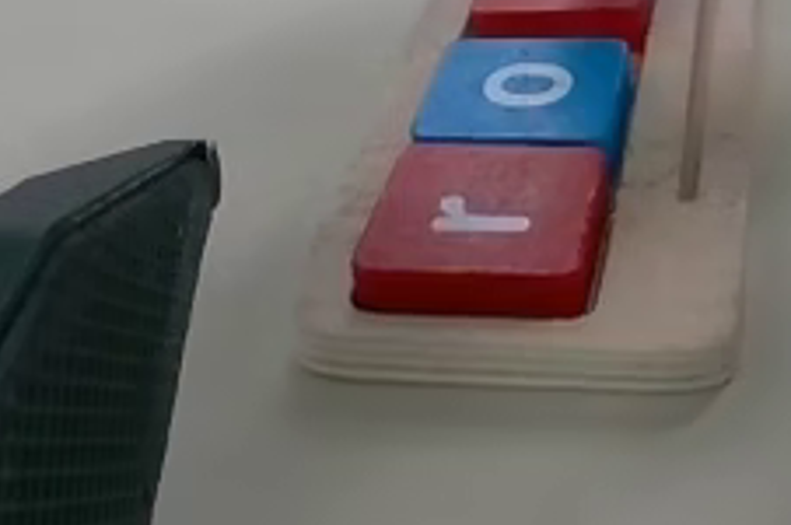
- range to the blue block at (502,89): 8 inches
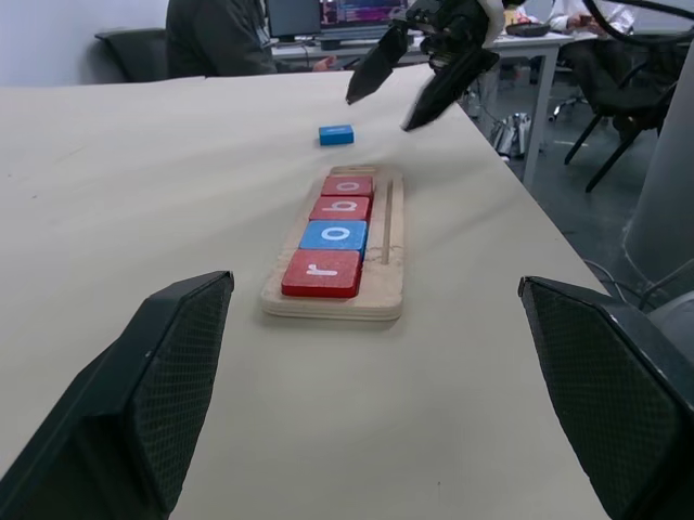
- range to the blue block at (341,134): 14 inches
